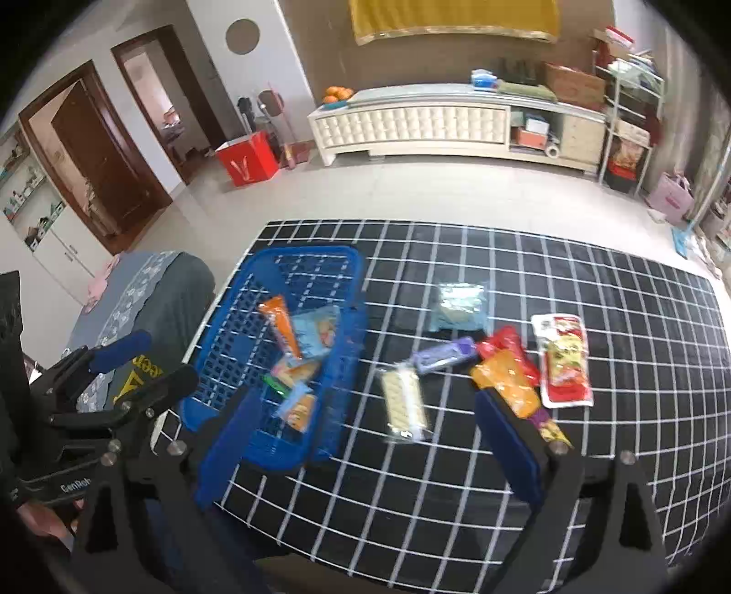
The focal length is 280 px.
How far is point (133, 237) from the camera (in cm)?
214.6
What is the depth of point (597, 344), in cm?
30.7
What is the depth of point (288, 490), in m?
0.30
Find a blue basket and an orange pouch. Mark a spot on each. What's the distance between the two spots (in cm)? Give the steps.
Blue basket: at (240, 349), depth ≈ 35.3 cm
Orange pouch: at (275, 308), depth ≈ 38.7 cm
Gap across the image ≈ 7.1 cm
Depth gap = 38.7 − 35.3 = 3.4 cm
Total distance = √(gap across the image² + depth gap²) = √(7.1² + 3.4²) = 7.9 cm
